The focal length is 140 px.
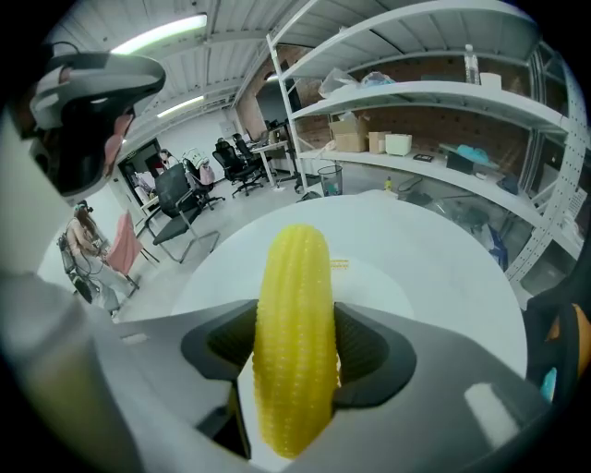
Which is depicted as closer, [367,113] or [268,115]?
[367,113]

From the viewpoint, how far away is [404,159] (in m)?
0.622

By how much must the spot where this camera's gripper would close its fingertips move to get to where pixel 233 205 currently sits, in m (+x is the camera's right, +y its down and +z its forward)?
(-1.101, -0.555, 2.132)

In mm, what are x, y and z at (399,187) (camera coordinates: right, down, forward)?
(910, -427, 1047)

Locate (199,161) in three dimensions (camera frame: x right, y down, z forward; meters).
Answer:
(-1.640, -1.224, 1.869)

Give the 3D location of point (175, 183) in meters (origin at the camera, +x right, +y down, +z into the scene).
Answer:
(-1.266, -0.535, 1.125)

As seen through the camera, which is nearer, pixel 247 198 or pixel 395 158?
pixel 395 158

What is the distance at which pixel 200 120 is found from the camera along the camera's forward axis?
124.20 inches

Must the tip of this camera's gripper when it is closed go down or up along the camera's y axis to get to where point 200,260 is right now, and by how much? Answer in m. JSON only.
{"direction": "down", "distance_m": 0.227}

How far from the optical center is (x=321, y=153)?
1.112 metres

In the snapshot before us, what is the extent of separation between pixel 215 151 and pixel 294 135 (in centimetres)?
181.5

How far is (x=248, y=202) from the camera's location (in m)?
2.142

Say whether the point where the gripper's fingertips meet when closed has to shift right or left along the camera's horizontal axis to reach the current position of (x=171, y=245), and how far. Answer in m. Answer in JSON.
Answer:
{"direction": "left", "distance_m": 1.984}

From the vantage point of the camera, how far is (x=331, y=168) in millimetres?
1247

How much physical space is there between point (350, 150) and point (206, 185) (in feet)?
7.870

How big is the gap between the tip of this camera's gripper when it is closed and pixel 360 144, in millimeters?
1100

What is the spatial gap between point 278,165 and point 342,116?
102.45 inches

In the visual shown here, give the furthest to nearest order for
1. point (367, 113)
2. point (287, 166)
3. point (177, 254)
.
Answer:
point (287, 166) → point (177, 254) → point (367, 113)

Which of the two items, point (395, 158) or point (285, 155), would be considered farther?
point (285, 155)

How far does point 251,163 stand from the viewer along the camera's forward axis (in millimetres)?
2560

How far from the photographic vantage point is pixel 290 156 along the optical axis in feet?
7.729

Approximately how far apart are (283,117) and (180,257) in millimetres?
2227

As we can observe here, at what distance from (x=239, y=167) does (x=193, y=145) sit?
300.9 cm

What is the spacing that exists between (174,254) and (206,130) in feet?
14.107

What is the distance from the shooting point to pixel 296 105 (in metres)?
1.144

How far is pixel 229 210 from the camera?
212.7 cm

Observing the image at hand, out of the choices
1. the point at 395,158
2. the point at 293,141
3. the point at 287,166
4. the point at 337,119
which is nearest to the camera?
the point at 395,158
